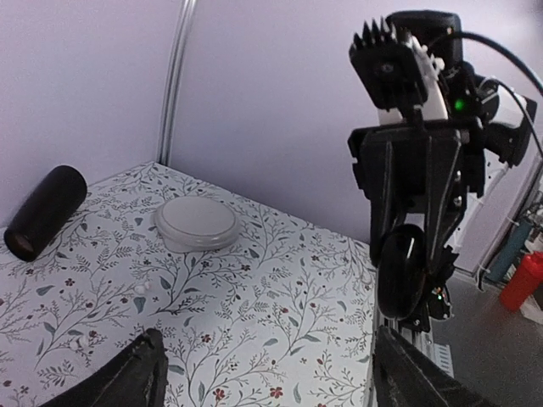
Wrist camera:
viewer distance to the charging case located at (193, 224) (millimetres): 564
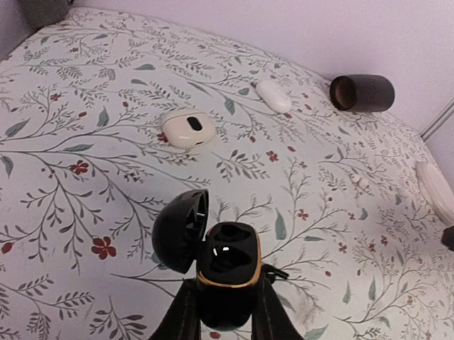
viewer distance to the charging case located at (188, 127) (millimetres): 229
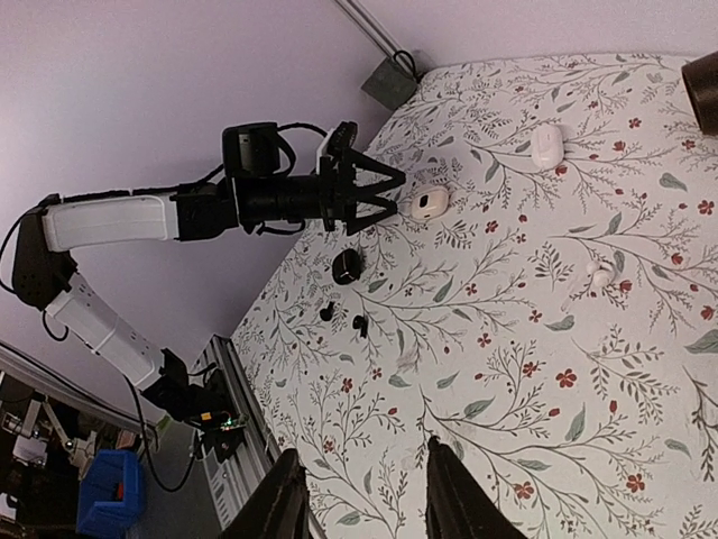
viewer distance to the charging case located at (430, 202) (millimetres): 477
